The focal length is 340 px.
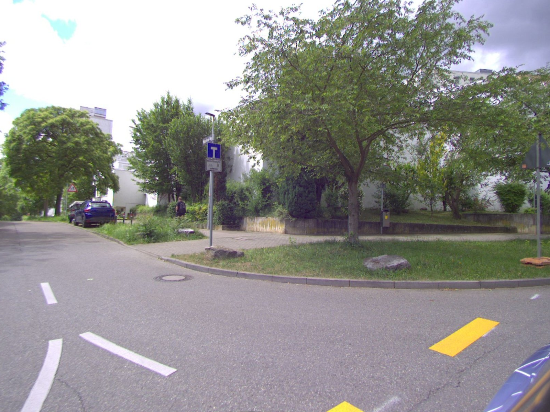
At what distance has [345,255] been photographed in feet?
28.9

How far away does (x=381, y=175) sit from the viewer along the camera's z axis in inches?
526

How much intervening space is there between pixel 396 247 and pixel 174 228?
8.39 meters

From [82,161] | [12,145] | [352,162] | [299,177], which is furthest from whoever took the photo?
[82,161]

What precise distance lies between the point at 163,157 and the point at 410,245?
20590 mm

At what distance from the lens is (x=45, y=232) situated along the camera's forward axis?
15.5 meters

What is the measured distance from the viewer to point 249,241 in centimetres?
1289

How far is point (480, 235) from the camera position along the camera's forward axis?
1632 cm

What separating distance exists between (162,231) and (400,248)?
28.1 feet

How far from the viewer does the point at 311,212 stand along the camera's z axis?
53.2ft

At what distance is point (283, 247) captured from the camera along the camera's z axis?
11.0 metres

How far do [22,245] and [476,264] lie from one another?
13158mm

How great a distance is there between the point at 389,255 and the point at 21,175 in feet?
114

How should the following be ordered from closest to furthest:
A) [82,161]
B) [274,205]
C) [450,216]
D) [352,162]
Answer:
1. [352,162]
2. [274,205]
3. [450,216]
4. [82,161]

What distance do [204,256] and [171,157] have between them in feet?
53.6

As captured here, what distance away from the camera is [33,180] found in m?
30.6

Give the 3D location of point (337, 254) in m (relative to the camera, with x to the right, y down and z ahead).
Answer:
(1.55, 1.18, 8.70)

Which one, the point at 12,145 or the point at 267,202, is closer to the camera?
the point at 267,202

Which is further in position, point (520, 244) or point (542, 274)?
point (520, 244)

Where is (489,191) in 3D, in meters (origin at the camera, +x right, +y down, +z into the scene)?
(13.62, -0.88, 22.71)

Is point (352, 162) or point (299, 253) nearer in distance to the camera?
point (299, 253)

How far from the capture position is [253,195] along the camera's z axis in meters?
19.4

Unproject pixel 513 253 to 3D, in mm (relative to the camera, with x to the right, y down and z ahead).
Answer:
(6745, 1314, 10202)
